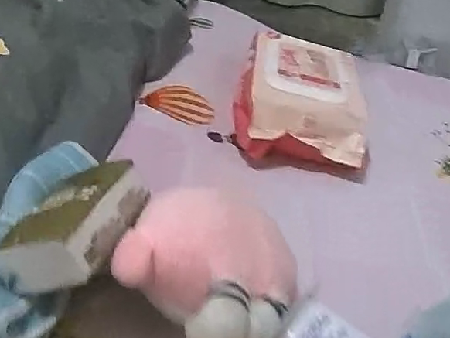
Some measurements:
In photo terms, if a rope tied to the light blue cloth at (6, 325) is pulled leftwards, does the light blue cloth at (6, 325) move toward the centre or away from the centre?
away from the centre
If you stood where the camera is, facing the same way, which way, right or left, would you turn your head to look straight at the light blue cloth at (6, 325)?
left
